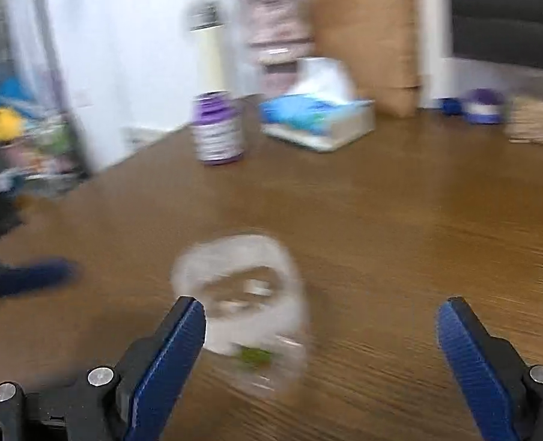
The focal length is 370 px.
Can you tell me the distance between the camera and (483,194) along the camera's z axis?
364 mm

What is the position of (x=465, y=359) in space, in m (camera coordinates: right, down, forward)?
(0.053, 0.040, 0.088)

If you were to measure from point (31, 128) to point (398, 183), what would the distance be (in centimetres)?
205.2

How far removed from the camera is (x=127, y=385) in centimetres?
7.6

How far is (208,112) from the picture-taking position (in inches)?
19.69

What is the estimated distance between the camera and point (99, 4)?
1106 millimetres

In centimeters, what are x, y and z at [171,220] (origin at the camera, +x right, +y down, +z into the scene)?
(-12.0, 0.0, 43.1)

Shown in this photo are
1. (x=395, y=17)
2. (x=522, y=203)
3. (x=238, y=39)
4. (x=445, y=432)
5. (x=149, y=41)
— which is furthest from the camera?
(x=149, y=41)

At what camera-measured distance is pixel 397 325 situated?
9.93 inches

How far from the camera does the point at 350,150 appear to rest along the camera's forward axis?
508 millimetres

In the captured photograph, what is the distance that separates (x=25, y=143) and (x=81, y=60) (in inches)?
29.81

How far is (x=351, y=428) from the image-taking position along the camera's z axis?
195mm

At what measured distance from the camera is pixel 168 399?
8.6 cm

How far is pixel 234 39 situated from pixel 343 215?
0.635m

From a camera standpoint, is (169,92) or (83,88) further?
(83,88)

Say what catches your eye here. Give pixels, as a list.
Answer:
- blurred cup [248, 310]

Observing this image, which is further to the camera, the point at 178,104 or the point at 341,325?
the point at 178,104

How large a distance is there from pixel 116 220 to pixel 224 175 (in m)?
0.161
